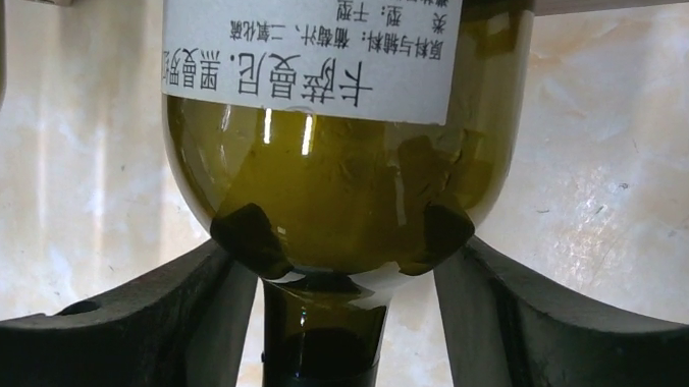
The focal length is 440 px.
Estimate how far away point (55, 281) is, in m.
0.224
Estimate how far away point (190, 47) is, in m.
0.073
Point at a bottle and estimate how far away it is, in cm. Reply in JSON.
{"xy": [340, 184], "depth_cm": 7.2}
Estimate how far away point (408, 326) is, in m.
0.186
